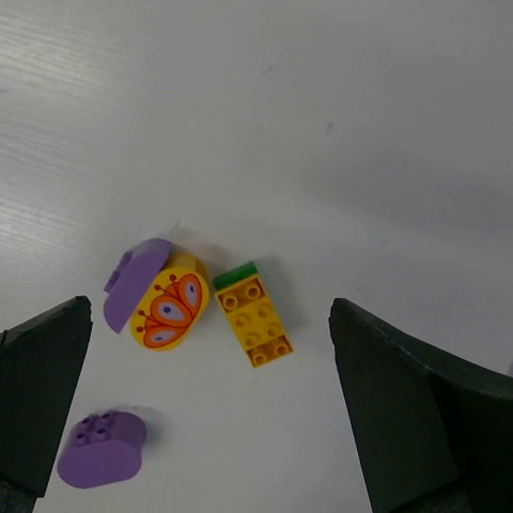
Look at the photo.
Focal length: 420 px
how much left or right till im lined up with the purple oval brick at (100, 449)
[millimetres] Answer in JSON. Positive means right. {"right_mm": -84}
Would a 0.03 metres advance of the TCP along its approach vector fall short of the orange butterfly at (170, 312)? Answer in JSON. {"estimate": true}
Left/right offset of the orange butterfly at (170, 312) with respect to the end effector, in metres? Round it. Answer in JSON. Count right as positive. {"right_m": -0.03}
